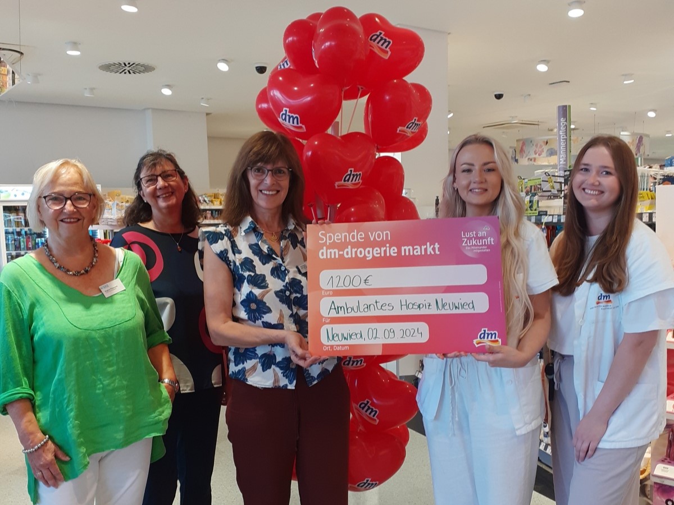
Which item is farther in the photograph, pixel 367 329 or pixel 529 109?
pixel 529 109

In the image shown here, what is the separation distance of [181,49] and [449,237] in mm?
5186

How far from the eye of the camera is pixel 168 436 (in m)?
2.05

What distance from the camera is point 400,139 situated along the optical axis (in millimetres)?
2328

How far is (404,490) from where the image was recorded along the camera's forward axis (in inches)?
119

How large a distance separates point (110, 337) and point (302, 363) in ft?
1.94

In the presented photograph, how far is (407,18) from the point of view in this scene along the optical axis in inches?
196

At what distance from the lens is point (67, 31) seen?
5.19 meters

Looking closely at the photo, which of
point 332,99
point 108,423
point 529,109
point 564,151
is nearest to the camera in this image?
point 108,423

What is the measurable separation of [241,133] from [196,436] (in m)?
10.4

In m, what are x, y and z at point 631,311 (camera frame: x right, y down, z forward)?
(0.91, 0.18, 1.59)

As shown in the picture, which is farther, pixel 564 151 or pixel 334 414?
pixel 564 151

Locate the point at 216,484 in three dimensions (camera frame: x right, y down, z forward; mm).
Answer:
(-746, 1439, 3201)

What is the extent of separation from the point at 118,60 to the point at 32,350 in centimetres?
558

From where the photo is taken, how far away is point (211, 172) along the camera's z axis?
1190 cm

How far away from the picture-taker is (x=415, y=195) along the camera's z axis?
17.2 ft

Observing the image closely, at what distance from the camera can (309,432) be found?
168cm

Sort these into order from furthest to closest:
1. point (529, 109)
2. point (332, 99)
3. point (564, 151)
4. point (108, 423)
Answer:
1. point (529, 109)
2. point (564, 151)
3. point (332, 99)
4. point (108, 423)

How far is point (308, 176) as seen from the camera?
214 centimetres

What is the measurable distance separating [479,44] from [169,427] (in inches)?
215

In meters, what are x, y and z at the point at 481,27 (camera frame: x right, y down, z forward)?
(1.50, -2.34, 5.36)

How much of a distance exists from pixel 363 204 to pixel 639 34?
5362 millimetres
